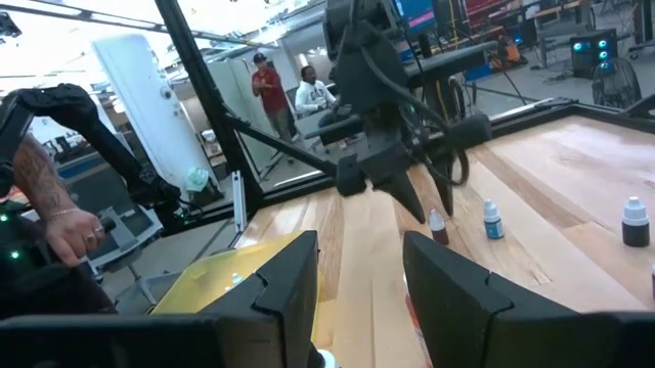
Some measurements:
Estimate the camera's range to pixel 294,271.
75 mm
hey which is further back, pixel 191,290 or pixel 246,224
Pixel 246,224
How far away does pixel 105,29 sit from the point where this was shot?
3519 mm
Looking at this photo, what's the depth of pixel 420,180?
643 mm
